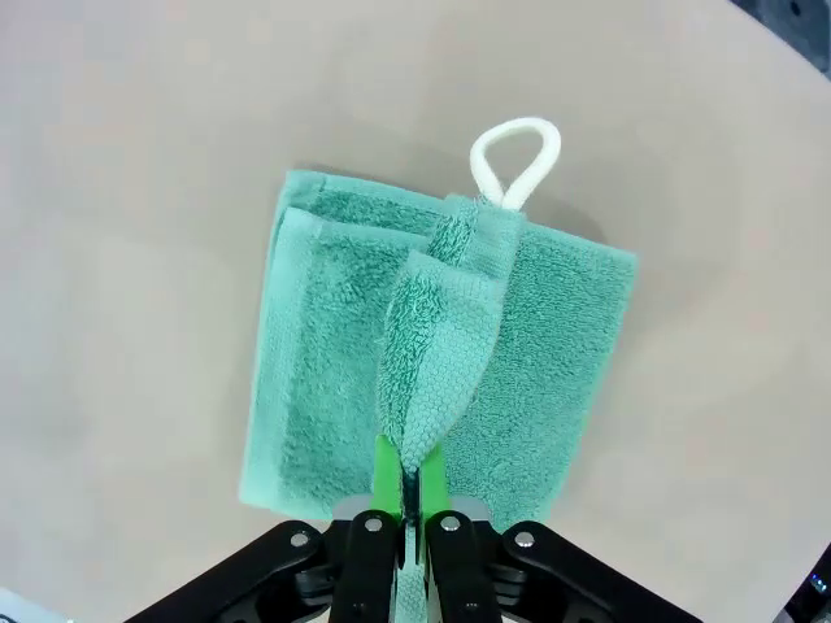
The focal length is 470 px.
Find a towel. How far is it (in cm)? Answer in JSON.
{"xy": [429, 321], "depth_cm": 12.4}
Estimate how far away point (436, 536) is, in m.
0.093
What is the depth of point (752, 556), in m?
0.341
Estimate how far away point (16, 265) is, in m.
0.200
